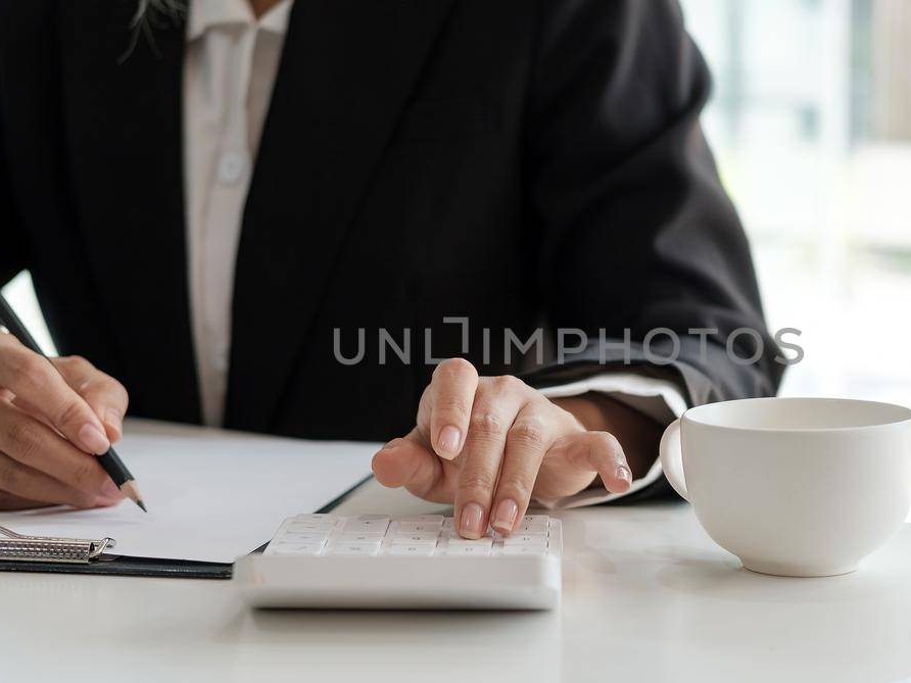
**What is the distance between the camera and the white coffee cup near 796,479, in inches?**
29.8

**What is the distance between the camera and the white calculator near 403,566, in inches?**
28.7

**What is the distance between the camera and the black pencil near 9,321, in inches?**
37.1

